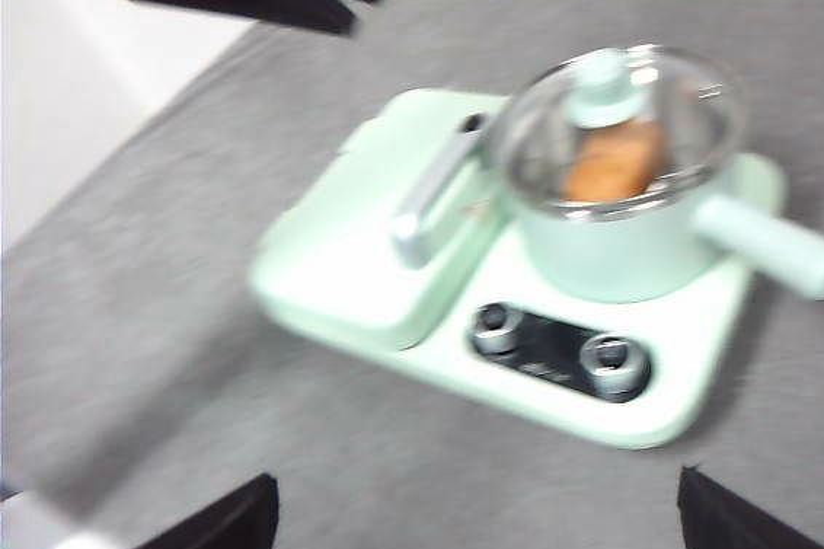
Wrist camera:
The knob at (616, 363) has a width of 37 millimetres.
